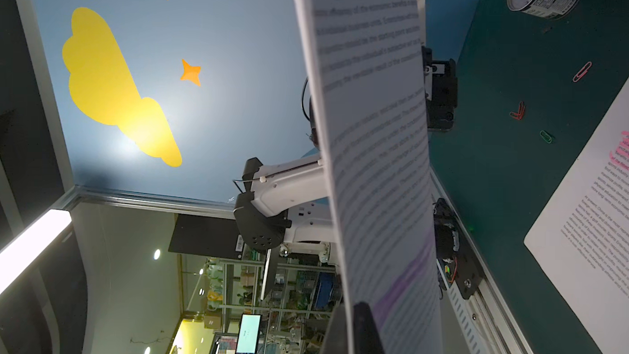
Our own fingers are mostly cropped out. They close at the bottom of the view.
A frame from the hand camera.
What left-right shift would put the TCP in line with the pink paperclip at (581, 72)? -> Right: 0.300 meters
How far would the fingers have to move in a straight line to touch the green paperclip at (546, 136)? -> About 0.447 meters
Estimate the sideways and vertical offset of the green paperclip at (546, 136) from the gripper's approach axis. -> Right: 0.283 meters, down: 0.087 meters
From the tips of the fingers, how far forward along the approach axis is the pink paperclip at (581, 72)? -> About 0.330 meters
